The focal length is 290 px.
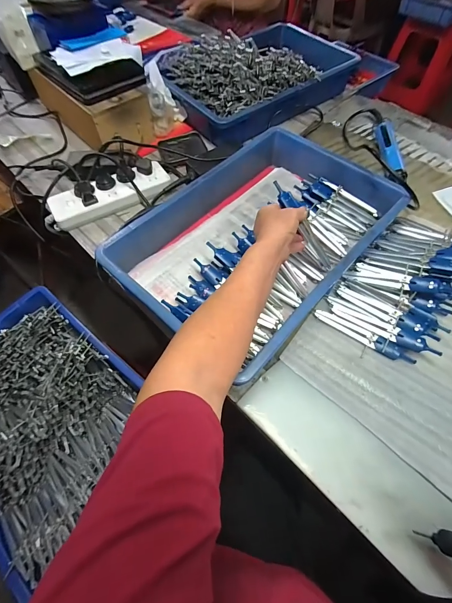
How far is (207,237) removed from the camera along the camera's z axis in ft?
1.744

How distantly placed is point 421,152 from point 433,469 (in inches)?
25.36

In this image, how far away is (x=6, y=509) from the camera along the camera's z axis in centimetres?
43.4

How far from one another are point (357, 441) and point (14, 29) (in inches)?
39.77

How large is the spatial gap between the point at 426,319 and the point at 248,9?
1.283 metres

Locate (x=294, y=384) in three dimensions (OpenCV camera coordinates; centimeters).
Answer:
(9.1, 11.0, 38.6)

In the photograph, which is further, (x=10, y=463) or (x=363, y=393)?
(x=10, y=463)

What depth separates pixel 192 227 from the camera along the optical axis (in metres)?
0.541

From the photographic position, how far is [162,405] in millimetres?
215

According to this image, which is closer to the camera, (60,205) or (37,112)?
(60,205)

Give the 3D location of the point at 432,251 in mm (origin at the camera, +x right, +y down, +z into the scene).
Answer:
(320, -78, 451)

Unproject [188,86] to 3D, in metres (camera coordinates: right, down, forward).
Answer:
(-0.090, -0.514, 0.697)

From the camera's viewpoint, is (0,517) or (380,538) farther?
(0,517)

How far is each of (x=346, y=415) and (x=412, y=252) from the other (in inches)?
11.08

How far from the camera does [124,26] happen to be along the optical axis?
40.99 inches

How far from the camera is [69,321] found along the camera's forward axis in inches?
22.20

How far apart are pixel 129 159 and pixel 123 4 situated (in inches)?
37.70

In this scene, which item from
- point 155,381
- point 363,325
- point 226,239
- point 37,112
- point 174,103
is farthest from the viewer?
point 37,112

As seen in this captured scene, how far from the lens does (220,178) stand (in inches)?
20.57

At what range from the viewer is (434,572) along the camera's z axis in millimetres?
295

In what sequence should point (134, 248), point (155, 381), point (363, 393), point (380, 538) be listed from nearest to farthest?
point (155, 381)
point (380, 538)
point (363, 393)
point (134, 248)

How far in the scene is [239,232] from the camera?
53.0 centimetres

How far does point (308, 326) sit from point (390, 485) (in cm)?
21.1
